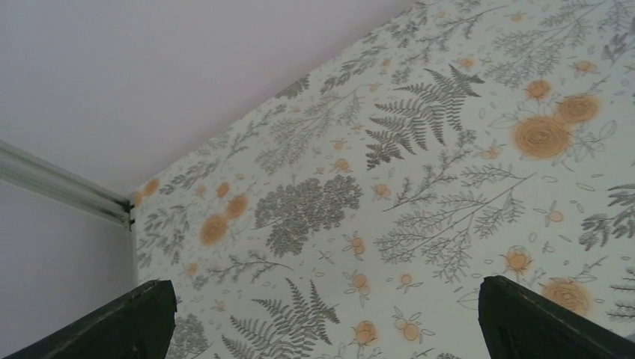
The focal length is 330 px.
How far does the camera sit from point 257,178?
411 millimetres

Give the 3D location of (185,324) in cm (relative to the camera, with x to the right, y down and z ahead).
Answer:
(-14.7, 16.0, 35.4)

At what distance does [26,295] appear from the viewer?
1.121ft

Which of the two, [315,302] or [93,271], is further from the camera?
[93,271]

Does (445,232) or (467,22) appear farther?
(467,22)

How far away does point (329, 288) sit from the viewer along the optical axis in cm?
30.9

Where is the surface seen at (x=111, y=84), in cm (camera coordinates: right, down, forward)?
(-24.8, -11.2, 38.5)

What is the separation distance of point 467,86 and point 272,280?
0.964 feet

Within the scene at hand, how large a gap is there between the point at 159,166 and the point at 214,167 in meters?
0.113

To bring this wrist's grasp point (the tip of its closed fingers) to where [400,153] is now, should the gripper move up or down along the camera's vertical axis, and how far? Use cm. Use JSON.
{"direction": "up", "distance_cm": 6.1}

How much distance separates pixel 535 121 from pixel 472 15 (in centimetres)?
17.2

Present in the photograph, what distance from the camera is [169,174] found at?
486mm

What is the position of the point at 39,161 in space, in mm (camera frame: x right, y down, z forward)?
(-366, -22, 420)

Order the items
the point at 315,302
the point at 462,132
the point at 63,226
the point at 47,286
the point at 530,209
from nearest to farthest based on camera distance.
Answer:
the point at 530,209 < the point at 315,302 < the point at 462,132 < the point at 47,286 < the point at 63,226

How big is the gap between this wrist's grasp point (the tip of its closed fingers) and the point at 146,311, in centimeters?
4.7

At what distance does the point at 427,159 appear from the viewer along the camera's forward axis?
0.330 m

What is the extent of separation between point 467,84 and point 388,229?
184 millimetres

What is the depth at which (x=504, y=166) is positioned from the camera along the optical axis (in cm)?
29.6

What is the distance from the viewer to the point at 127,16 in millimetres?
339

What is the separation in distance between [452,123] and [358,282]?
7.46 inches

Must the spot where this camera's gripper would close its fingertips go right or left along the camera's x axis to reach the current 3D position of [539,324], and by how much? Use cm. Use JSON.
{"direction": "right", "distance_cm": 4.5}

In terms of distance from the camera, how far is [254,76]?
45.0 cm

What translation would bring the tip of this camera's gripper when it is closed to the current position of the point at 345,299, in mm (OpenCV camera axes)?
(23, 77, 203)

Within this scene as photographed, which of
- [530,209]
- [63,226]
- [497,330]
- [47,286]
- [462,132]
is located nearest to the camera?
[497,330]

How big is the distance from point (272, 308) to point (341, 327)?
74 millimetres

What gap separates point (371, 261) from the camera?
305mm

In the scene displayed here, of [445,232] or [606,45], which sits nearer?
[445,232]
